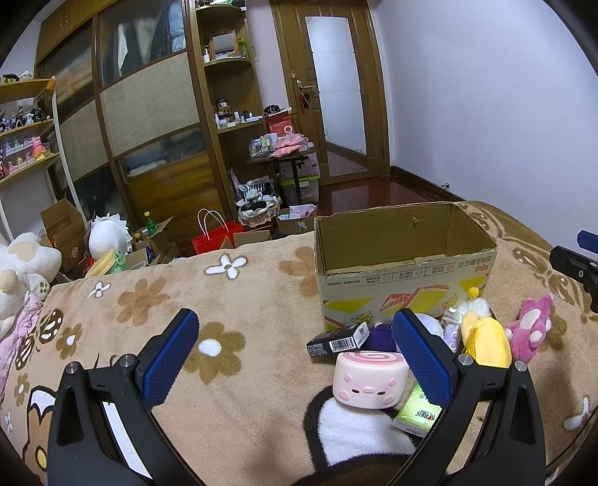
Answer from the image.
[request] What depth would a depth sensor at the camera report for the pink pig roll toy?
[reply] 7.3 inches
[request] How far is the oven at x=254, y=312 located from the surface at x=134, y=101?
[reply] no oven in this image
[request] Compute the norm of the vector from the surface at x=125, y=153 to the surface at x=328, y=156.
[reply] 66.8 inches
[request] Does the photo show a red bag?
[reply] yes
[request] Find the black box and give the pixel.
[reply] x=335, y=338
